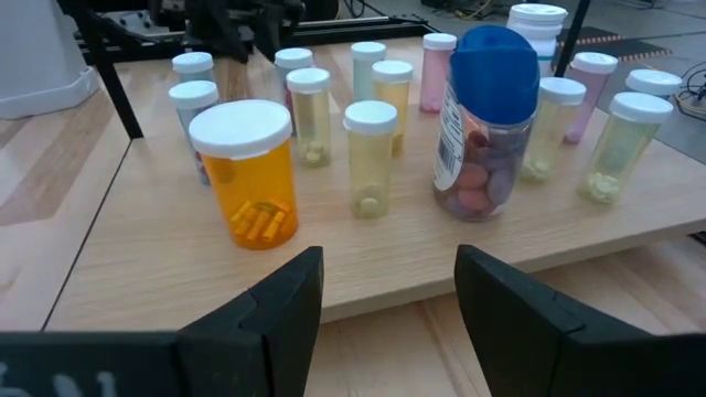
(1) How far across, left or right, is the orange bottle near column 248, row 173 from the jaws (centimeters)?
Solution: 6.0 centimeters to the left.
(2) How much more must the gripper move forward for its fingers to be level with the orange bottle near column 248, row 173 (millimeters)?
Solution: ~61 millimeters.
